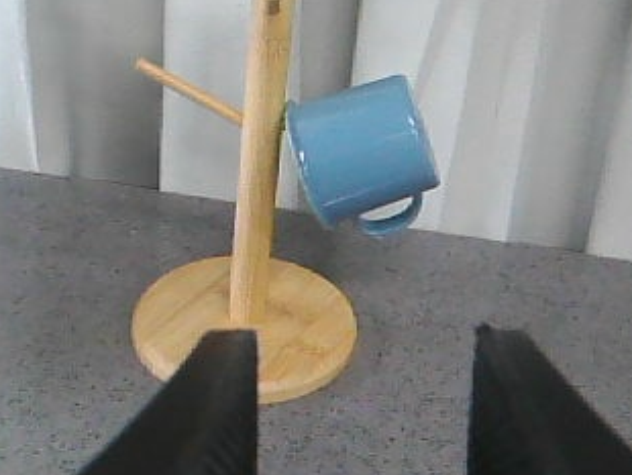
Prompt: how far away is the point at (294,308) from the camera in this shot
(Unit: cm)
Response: 61.8 cm

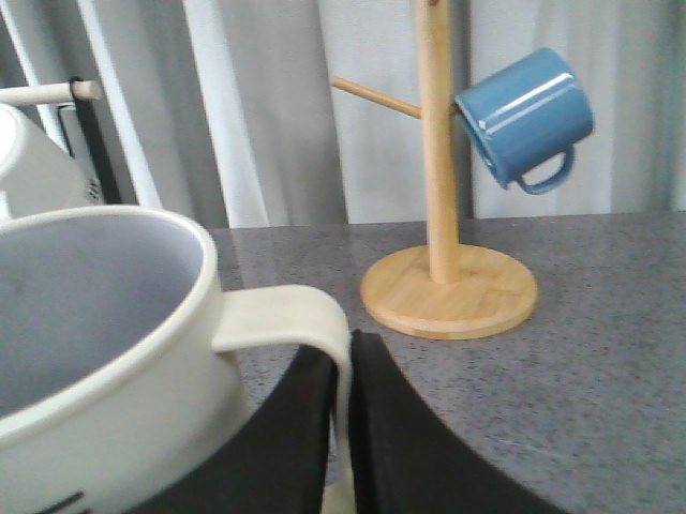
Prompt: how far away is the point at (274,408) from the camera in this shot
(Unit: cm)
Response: 8.2 cm

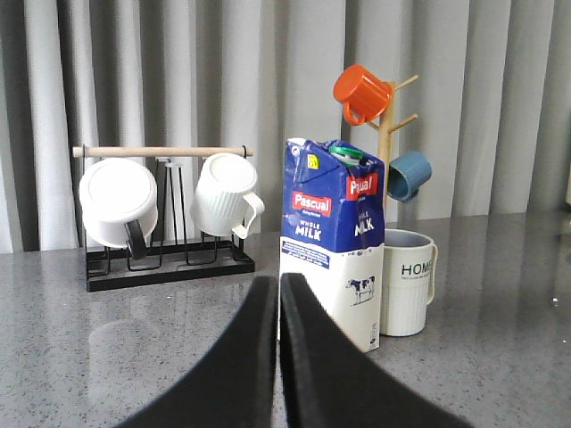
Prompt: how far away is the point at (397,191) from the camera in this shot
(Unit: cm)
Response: 79.6 cm

